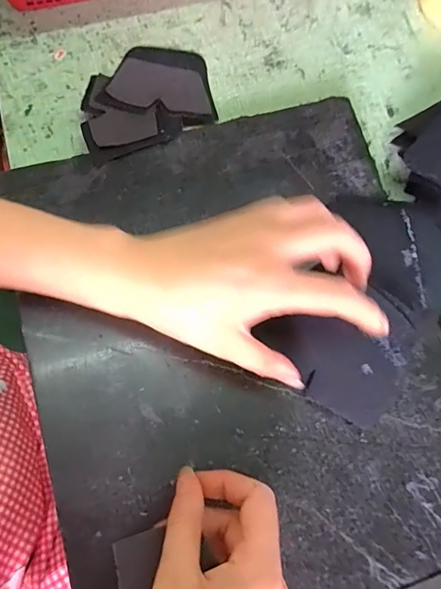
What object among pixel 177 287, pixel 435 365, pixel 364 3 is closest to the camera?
pixel 177 287

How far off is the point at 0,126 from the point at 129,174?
0.136 m

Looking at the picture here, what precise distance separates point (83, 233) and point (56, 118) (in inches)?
7.16

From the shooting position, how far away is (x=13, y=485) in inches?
13.58

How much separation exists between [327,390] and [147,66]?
0.312m

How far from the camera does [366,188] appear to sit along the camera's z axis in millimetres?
364

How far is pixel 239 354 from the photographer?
0.871 feet

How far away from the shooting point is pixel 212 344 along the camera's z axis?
0.260 m

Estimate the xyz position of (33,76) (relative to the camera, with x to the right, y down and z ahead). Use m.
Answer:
(-0.169, -0.196, 0.376)

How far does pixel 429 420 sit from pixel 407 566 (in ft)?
0.313

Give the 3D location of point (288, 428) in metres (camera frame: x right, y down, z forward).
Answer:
(0.045, 0.093, 0.310)

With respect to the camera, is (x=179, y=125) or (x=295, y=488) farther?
(x=179, y=125)

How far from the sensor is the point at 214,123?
0.367 metres

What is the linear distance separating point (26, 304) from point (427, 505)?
12.22 inches

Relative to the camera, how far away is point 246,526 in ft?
0.744

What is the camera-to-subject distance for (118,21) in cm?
39.9

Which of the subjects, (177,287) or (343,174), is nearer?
(177,287)

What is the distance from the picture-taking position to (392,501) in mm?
310

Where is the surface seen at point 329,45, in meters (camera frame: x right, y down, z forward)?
(0.100, -0.234, 0.425)

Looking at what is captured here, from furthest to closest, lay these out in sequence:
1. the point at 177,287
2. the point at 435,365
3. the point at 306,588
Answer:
the point at 435,365 > the point at 306,588 > the point at 177,287

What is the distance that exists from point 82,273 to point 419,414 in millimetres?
253

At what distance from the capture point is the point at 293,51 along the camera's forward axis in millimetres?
417

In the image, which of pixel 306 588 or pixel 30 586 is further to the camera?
pixel 30 586
